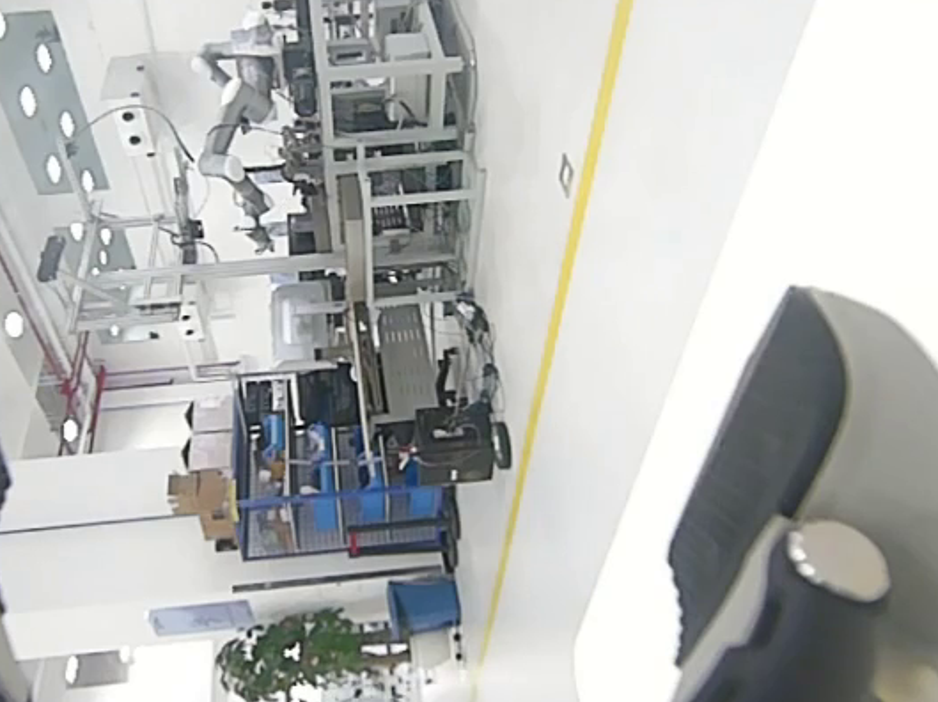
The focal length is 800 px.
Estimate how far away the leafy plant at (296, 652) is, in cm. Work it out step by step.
Real size ~ 113.2 cm
Edges: (220, 678), (361, 630)
Size in the image = sqrt((361 - 220)**2 + (678 - 630)**2) = 149 px
Distance = focal length * real size / size in the image = 800 * 113.2 / 149 = 607.8 cm
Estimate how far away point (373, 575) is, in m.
5.845
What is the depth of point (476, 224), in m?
4.477
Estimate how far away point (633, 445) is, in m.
2.492
